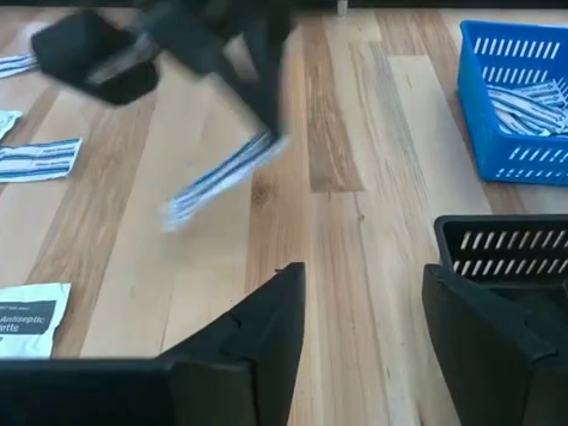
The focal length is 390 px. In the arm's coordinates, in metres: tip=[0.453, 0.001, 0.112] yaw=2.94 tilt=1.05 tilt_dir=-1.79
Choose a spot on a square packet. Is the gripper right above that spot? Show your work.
Square packet: at (18, 317)
Going straight down, the gripper lands at: (339, 394)
Offset right in the image ≈ -0.183 m
Offset up in the image ≈ 0.037 m
Image right, in the arm's axes = (cos(yaw), sin(yaw)) = (cos(2.94), sin(2.94)) = (-0.980, 0.200)
Image up, in the arm's axes = (-sin(yaw), cos(yaw)) = (-0.200, -0.980)
Move = offset right × image right + offset up × image up = -0.183 × (-0.980, 0.200) + 0.037 × (-0.200, -0.980) = (0.172, -0.073) m
Target = tip + move = (0.453, 0.001) + (0.172, -0.073) = (0.625, -0.072) m
Length of the move = √(0.172² + (-0.073)²) = 0.187 m
Lined up (within 0.02 m)? 0.187 ≥ 0.02, so no
